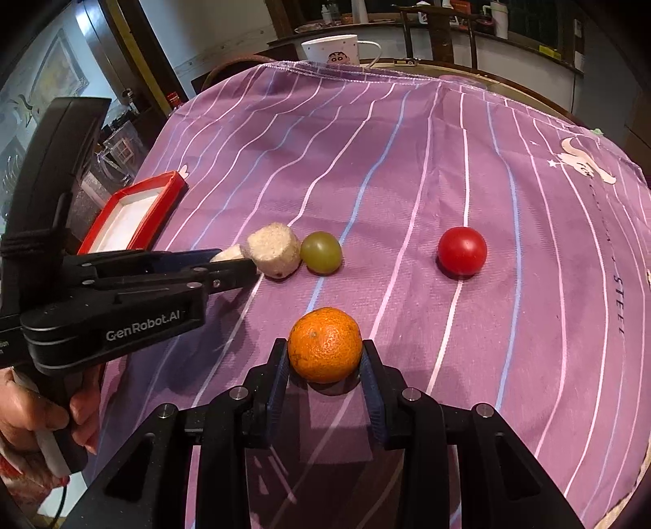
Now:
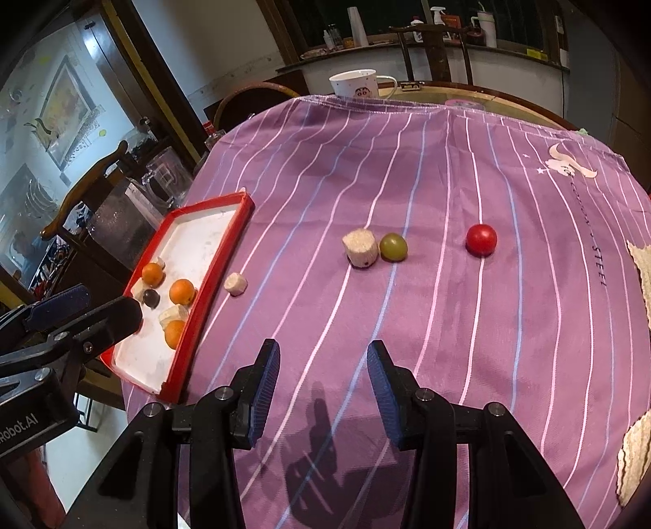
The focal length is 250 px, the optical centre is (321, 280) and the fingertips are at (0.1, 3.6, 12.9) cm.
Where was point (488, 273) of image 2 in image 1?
[465, 306]
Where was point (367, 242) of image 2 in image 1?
[278, 246]
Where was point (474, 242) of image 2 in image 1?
[449, 256]
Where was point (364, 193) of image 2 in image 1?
[305, 173]
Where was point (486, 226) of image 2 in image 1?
[471, 231]
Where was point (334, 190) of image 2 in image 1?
[269, 169]
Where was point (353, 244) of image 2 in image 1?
[259, 247]
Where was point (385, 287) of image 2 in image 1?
[299, 314]
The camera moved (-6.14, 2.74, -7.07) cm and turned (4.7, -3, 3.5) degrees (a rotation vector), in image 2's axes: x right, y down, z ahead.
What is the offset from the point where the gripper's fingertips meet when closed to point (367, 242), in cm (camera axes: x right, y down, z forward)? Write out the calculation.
Same point in image 1: (278, 246)
Lens distortion: small
With the camera's turn undone = (278, 246) rotated by (-4.7, 3, -3.5) degrees = (290, 269)
Disparity in x = 290 - 367 = -77 px
Pixels from centre = 290 - 321 = -31 px
Depth = (focal length * move right - pixels from centre * move ahead) / disparity = (250 * (-6.14) - (-31) * (-7.07)) / (-77) = (-1535 - 219.17) / (-77) = -1754.17 / (-77) = 22.8 cm
Right of the camera = (x - centre x) * depth / focal length = (367 - 321) * 22.8 / 250 = 4.2 cm
Down from the camera = (y - centre y) * depth / focal length = (242 - 280) * 22.8 / 250 = -3.5 cm
Offset = (right, down, depth) - fingertips = (4.2, -3.5, 22.8) - (0.1, 3.6, 12.9) = (4.1, -7.1, 9.9) cm
Between the fingers? no
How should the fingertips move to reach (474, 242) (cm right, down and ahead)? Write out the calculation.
Same point in image 1: (449, 256)
Lens distortion: too large to triangulate
Estimated depth ≈ 19.9 cm
Right of the camera ≈ 14.1 cm
Down from the camera ≈ -3.5 cm
Offset = (right, down, depth) - fingertips = (14.1, -3.5, 19.9) - (0.1, 3.6, 12.9) = (14.0, -7.1, 7.0) cm
Between the fingers? no
